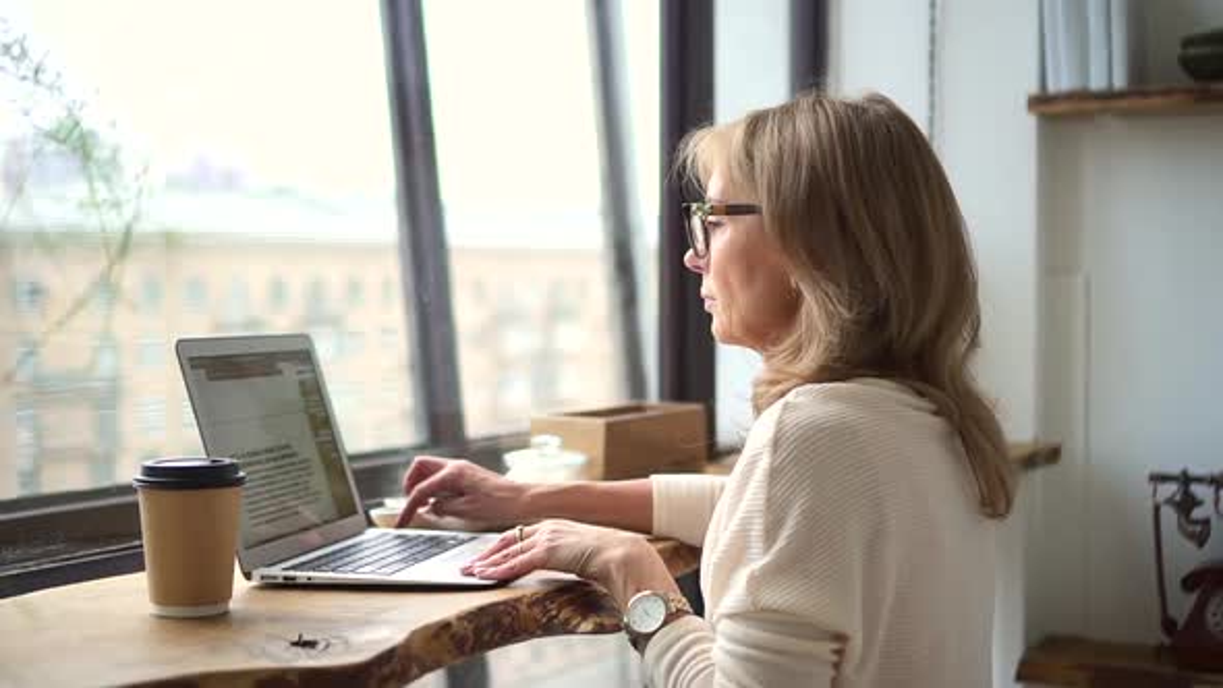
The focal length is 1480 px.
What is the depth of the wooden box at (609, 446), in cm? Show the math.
Edge pixels: (531, 435), (707, 416)
True size ≈ 28.5 cm
Size in pixels = √((707 − 531)² + (435 − 416)²) = 177 px
Depth = focal length × true size / size in pixels = 1480 × 28.5 / 177 = 238.3 cm
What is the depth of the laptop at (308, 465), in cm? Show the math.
Edge pixels: (176, 342), (496, 584)
True size ≈ 46.9 cm
Size in pixels = √((496 − 176)² + (584 − 342)²) = 401 px
Depth = focal length × true size / size in pixels = 1480 × 46.9 / 401 = 173.1 cm
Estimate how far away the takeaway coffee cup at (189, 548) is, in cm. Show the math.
Edge pixels: (189, 457), (189, 618)
True size ≈ 15.7 cm
Size in pixels = 618 − 457 = 161 px
Depth = focal length × true size / size in pixels = 1480 × 15.7 / 161 = 144.3 cm
